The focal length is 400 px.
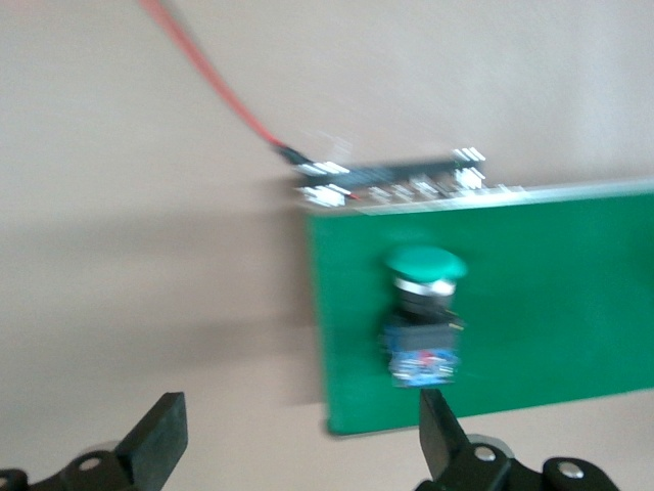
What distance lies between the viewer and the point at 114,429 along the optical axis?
1.047ft

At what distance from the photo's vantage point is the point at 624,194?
0.806ft

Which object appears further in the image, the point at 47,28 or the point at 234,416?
the point at 234,416

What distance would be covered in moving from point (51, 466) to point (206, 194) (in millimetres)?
259

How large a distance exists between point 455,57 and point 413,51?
0.031 metres

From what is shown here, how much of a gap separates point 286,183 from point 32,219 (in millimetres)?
178

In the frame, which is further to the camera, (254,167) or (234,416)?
(234,416)

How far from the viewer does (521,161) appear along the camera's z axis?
303mm

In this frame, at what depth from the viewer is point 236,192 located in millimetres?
284

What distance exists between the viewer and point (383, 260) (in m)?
0.237

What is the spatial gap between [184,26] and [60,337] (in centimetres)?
24.0

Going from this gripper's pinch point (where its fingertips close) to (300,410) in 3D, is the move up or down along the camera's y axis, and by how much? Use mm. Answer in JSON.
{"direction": "down", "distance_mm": 74}

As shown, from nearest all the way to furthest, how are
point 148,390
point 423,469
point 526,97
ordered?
point 526,97, point 148,390, point 423,469

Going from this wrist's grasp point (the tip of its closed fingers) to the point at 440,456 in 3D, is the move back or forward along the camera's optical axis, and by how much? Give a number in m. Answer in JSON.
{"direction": "back", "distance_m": 0.045}

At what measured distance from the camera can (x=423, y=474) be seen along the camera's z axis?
1.207ft

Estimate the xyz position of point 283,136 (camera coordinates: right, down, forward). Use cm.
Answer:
(-3.3, -8.0, 27.8)

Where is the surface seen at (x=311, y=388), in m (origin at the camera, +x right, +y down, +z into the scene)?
(-0.016, 0.116, 0.331)

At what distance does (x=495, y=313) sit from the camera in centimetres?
25.4

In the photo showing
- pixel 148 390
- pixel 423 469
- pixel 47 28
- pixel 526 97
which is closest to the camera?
pixel 47 28

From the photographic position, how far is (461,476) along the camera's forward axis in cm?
9.3

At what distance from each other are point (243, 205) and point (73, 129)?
122 mm

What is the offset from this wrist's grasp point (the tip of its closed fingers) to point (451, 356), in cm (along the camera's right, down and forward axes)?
(8.4, 0.3, 7.6)

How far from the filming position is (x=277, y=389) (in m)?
0.328

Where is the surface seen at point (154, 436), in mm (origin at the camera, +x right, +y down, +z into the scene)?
(-54, 58, 122)

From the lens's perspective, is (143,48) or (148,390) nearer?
(143,48)

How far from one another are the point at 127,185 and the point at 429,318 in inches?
8.73

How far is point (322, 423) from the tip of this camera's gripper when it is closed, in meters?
0.197
